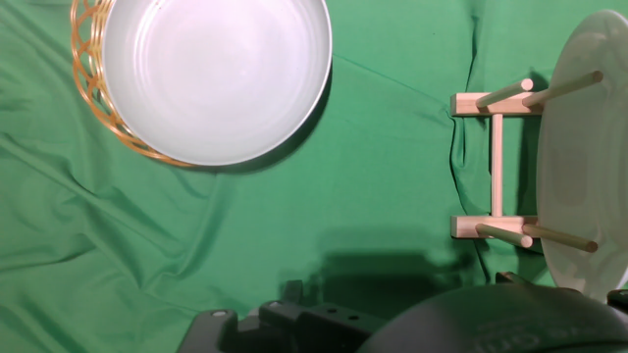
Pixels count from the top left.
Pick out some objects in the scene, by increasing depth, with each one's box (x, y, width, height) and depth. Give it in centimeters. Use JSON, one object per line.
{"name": "white plate", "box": [537, 11, 91, 290], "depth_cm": 32.8}
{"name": "gold wire basket", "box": [70, 0, 122, 167], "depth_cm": 39.6}
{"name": "white plate", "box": [103, 0, 229, 166], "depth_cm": 40.2}

